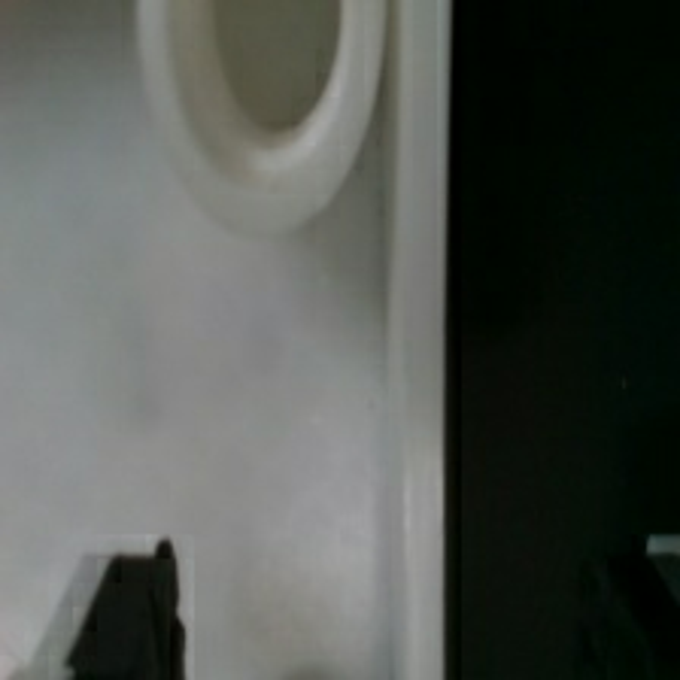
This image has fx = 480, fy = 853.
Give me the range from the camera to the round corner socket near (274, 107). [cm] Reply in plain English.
Depth: 9 cm.
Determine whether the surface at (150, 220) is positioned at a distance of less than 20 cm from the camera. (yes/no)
Yes.
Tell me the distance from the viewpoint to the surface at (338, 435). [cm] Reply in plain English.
Maybe 11 cm.
